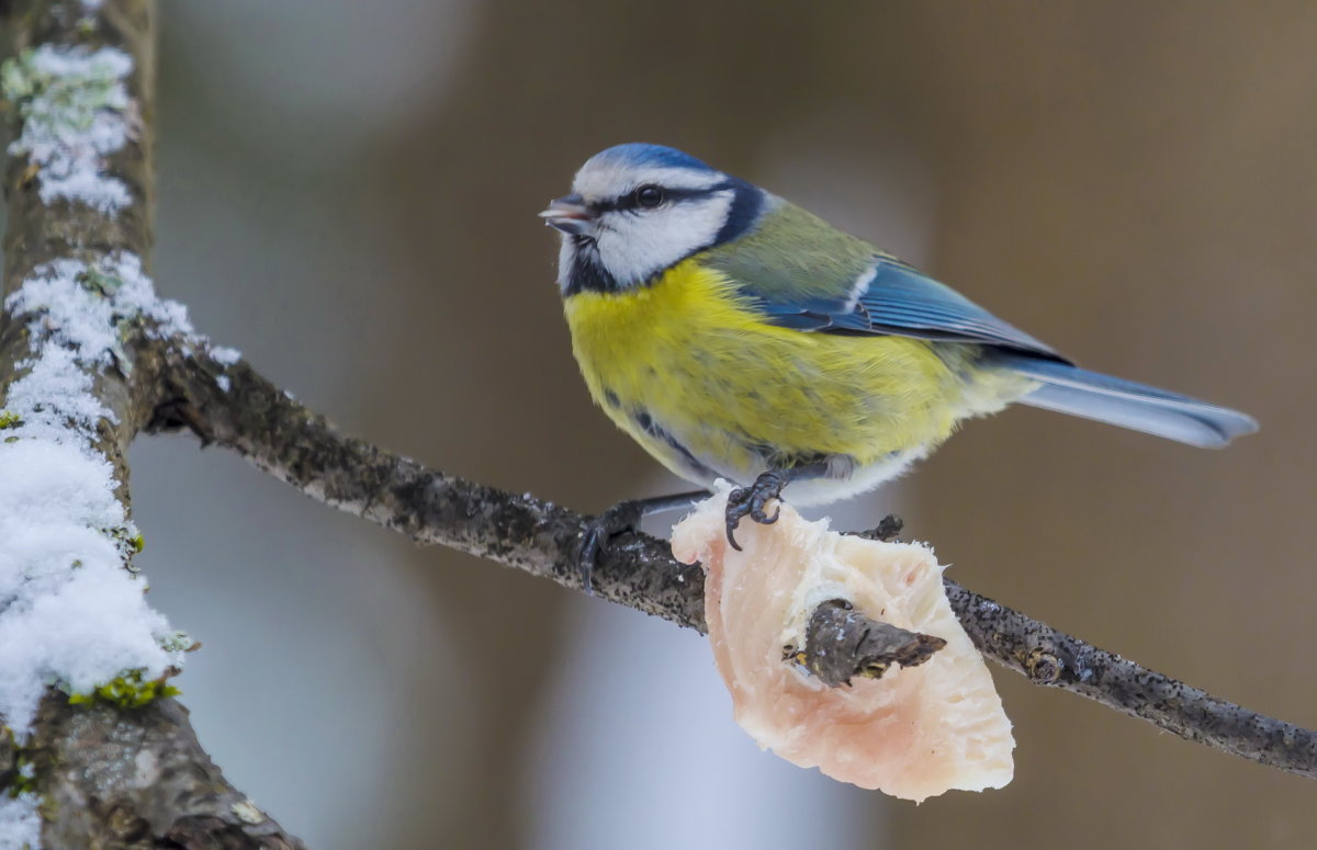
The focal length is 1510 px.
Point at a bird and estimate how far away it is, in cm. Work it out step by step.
Pixel: (792, 342)
Edges: (561, 284), (1257, 427)
Size in pixels = sqrt((1257 - 561)**2 + (427 - 284)**2) = 711 px
Real size ~ 11.8 cm
Distance = focal length * real size / size in pixels = 1510 * 11.8 / 711 = 25.1 cm
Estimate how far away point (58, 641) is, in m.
0.16
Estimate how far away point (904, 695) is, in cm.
18.0
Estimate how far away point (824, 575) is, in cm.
18.1
